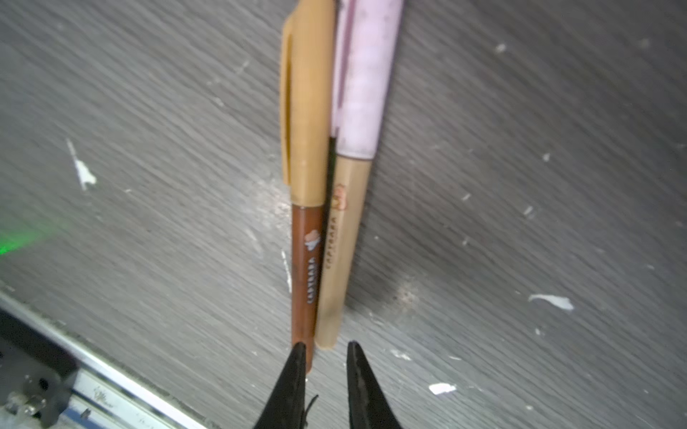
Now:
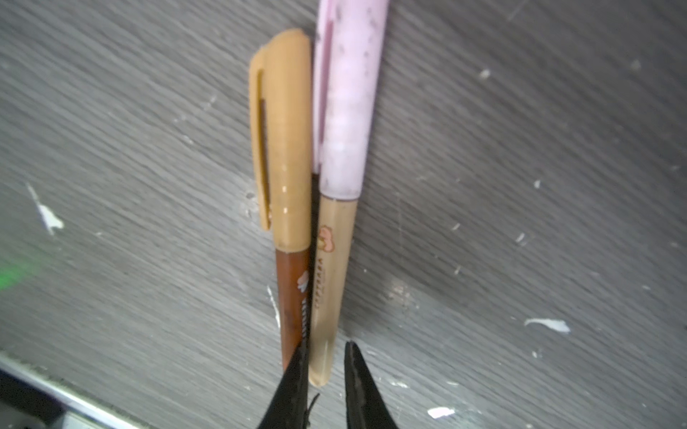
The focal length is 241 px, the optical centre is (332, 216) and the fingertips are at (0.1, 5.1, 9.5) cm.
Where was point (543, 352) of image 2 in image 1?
[546, 329]
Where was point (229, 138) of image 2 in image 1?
[257, 102]
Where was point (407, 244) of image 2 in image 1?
[418, 212]
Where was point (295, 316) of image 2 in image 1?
[304, 272]
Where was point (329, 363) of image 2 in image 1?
[335, 331]
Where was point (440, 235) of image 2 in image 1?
[451, 205]
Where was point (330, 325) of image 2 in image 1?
[338, 291]
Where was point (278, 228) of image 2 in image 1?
[296, 181]
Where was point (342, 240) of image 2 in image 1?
[355, 199]
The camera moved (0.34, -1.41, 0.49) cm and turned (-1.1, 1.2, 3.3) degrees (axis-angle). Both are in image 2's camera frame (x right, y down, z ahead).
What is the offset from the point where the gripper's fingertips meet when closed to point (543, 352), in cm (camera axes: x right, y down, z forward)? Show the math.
Same point in image 1: (546, 329)
Lens distortion: small
With the camera's turn undone = (546, 329) rotated by (1.1, -1.2, -3.3) degrees = (541, 309)
Disparity in y = 309 - 352 = -43 px
Pixels from centre = 309 - 216 = 93 px
Depth = (focal length * move down - pixels from centre * move ahead) / disparity = (241 * (-1.41) - 93 * 0.49) / (-43) = (-339.81 - 45.57) / (-43) = -385.38 / (-43) = 9.0 cm
Right of the camera ~ 7.9 cm
Down from the camera ~ 4.7 cm
Offset = (right, down, depth) - fingertips = (7.9, 4.7, 9.0) - (0.1, 5.1, 9.5) = (7.8, -0.4, -0.5) cm
Would closing now pinch that exact spot? no
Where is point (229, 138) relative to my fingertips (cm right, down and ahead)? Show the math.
Same point in image 1: (257, 102)
Lens distortion: small
With the camera's turn undone = (257, 102) rotated by (1.1, -1.2, -3.3) degrees = (244, 100)
Disparity in y = 100 - 138 = -38 px
Pixels from centre = 100 - 216 = -116 px
Depth = (focal length * move down - pixels from centre * move ahead) / disparity = (241 * (-1.41) - (-116) * 0.49) / (-38) = (-339.81 - (-56.84)) / (-38) = -282.97 / (-38) = 7.4 cm
Right of the camera ~ -3.2 cm
Down from the camera ~ -2.2 cm
Offset = (right, down, depth) - fingertips = (-3.2, -2.2, 7.4) - (0.1, 5.1, 9.5) = (-3.3, -7.3, -2.1) cm
Would closing now pinch that exact spot? no
